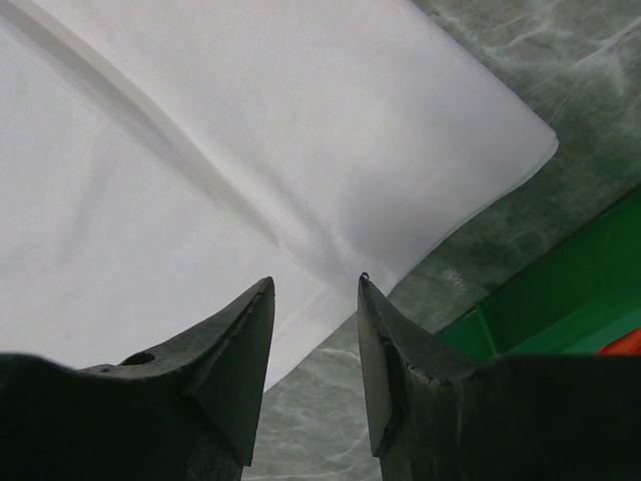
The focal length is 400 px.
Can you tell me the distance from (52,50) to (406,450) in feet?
0.632

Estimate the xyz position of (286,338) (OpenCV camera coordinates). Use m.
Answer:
(-0.025, 0.060, 0.237)

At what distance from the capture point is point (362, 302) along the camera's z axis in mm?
123

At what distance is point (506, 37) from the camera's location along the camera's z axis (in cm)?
14.6

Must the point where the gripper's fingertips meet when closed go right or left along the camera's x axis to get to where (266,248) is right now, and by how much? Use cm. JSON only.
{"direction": "left", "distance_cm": 2.6}

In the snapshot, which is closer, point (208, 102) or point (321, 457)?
point (208, 102)

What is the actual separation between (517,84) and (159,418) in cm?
16.5

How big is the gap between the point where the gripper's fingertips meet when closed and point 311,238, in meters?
0.053

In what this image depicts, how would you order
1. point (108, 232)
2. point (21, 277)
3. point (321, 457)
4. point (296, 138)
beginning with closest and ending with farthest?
point (296, 138)
point (108, 232)
point (21, 277)
point (321, 457)

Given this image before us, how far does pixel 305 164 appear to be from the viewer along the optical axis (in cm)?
17.8

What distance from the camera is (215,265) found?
0.695 ft

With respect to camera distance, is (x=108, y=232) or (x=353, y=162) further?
(x=108, y=232)

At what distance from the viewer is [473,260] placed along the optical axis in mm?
200

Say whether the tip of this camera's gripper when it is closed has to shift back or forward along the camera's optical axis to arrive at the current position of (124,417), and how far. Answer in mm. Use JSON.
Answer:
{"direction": "back", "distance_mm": 100}

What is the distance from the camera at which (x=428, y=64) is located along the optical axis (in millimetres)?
153

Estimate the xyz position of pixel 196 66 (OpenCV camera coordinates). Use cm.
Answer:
(-5.3, -7.0, 15.8)

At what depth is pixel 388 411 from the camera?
0.072 m

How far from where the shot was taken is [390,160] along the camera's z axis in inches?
6.86

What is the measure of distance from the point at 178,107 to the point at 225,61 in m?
0.029

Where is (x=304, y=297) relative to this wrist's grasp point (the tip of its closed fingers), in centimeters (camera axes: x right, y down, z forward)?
(-0.8, 1.4, 7.0)

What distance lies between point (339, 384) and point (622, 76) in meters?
0.219

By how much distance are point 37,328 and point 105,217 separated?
110 mm

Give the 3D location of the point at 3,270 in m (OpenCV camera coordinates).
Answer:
(-0.187, 0.018, 0.224)

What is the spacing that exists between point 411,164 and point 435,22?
0.056m

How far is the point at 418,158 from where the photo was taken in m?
0.173

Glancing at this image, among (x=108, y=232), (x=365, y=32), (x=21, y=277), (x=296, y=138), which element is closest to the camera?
(x=365, y=32)

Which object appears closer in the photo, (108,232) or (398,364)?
(398,364)
